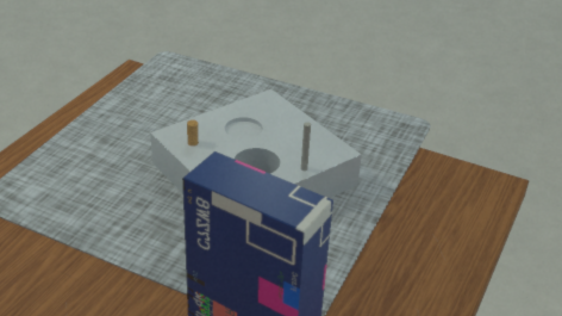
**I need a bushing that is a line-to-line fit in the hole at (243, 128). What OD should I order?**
1.9 inches

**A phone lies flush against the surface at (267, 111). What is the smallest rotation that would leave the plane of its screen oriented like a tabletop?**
0 degrees

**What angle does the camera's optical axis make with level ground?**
37 degrees

